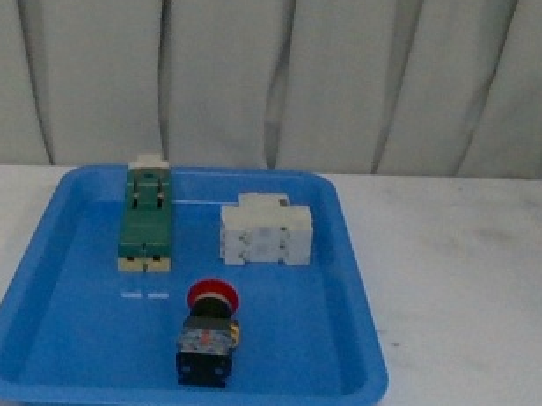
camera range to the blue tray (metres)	0.496
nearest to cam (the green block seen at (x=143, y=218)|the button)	button
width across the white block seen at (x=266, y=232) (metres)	0.078
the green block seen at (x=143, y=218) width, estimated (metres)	0.043
